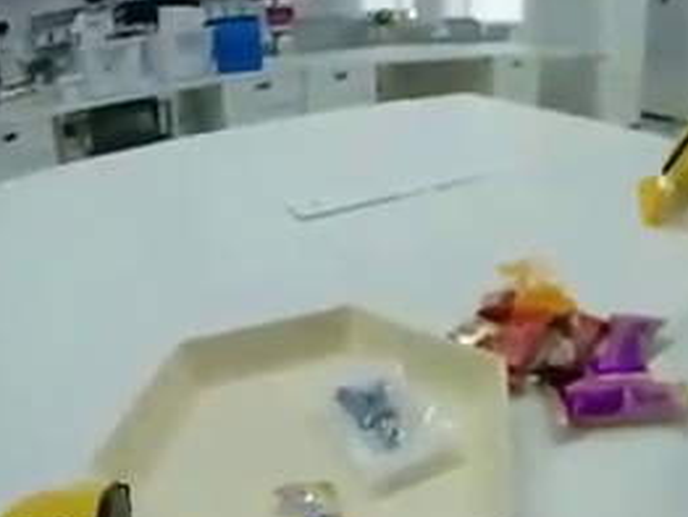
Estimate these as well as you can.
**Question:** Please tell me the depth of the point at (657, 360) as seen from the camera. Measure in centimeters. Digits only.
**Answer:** 32.6

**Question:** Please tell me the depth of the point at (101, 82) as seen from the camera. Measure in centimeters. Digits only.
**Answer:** 219.9

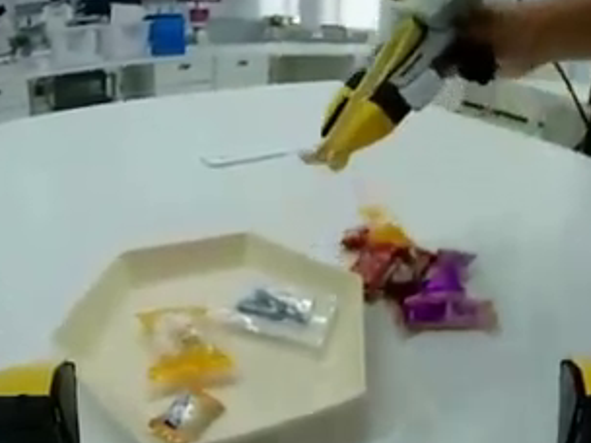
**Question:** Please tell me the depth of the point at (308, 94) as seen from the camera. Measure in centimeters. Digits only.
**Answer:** 118.5

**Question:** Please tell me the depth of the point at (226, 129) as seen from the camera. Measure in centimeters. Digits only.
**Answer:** 79.7

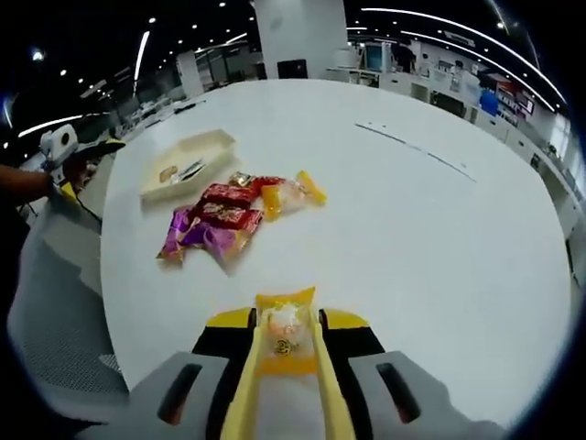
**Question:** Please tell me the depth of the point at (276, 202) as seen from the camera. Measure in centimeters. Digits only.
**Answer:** 22.1

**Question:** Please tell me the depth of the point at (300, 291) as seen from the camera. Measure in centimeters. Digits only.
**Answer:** 15.7

